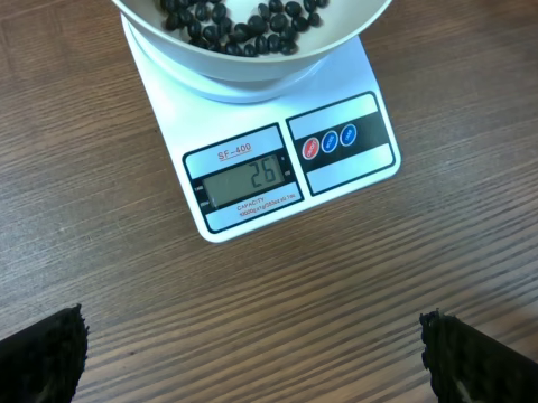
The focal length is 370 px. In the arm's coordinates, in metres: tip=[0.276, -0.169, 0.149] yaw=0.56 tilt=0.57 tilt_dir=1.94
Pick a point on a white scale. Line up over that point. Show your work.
White scale: at (276, 155)
Spot straight below the gripper: (233, 273)
Offset right in the image ≈ 0.025 m
Offset up in the image ≈ 0.080 m
Image right, in the arm's axes = (cos(yaw), sin(yaw)) = (cos(0.56), sin(0.56)) = (0.847, 0.531)
Image up, in the arm's axes = (-sin(yaw), cos(yaw)) = (-0.531, 0.847)
Move = offset right × image right + offset up × image up = 0.025 × (0.847, 0.531) + 0.080 × (-0.531, 0.847) = (-0.021, 0.081) m
Target = tip + move = (0.276, -0.169) + (-0.021, 0.081) = (0.255, -0.088) m
Distance to move = √((-0.021)² + 0.081²) = 0.084 m
Lined up to begin with (within 0.02 m)? 0.084 ≥ 0.02, so no
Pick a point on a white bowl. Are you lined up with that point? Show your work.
White bowl: at (341, 17)
Spot straight below the gripper: (233, 273)
Offset right in the image ≈ 0.059 m
Offset up in the image ≈ 0.158 m
Image right, in the arm's axes = (cos(yaw), sin(yaw)) = (cos(0.56), sin(0.56)) = (0.847, 0.531)
Image up, in the arm's axes = (-sin(yaw), cos(yaw)) = (-0.531, 0.847)
Move = offset right × image right + offset up × image up = 0.059 × (0.847, 0.531) + 0.158 × (-0.531, 0.847) = (-0.034, 0.165) m
Target = tip + move = (0.276, -0.169) + (-0.034, 0.165) = (0.242, -0.004) m
Distance to move = √((-0.034)² + 0.165²) = 0.168 m
Lined up (within 0.02 m)? 0.168 ≥ 0.02, so no
